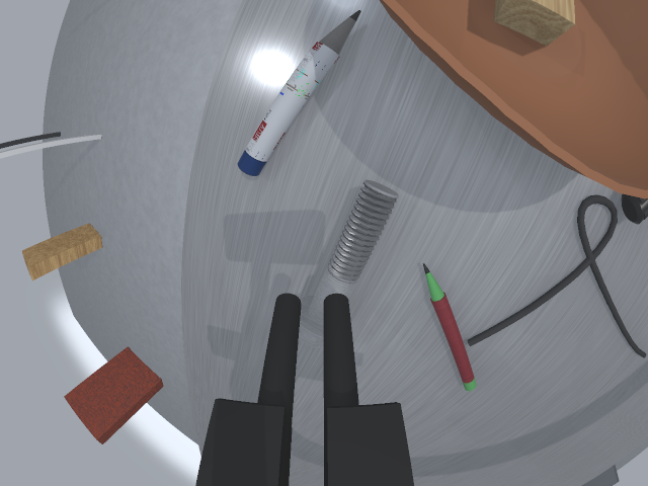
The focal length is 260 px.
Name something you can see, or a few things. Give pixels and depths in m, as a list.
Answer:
- marker [294,97]: 0.126 m
- pen [451,331]: 0.146 m
- bolt [347,257]: 0.133 m

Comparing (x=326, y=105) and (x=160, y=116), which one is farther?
(x=160, y=116)

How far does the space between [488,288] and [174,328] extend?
1.814 meters

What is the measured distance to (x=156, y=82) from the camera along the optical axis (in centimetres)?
89.1

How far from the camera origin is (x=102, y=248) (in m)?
1.565

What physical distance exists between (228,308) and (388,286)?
147 millimetres

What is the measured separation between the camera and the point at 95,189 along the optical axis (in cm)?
136.2

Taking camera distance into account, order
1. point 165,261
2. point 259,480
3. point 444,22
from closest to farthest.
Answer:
point 259,480 → point 444,22 → point 165,261

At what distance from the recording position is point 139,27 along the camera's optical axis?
2.669ft

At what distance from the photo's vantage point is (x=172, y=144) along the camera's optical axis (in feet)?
3.173

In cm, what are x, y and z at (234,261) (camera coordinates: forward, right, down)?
(19.8, -7.2, 1.5)

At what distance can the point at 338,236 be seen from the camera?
0.529 feet

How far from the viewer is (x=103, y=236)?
149.4 centimetres

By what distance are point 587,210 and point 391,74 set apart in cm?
14.9

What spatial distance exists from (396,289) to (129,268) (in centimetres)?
194.5

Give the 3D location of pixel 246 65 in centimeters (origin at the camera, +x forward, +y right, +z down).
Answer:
(14.1, -5.3, -12.2)

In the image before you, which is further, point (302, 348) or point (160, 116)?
point (160, 116)

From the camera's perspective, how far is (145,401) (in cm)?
178.4
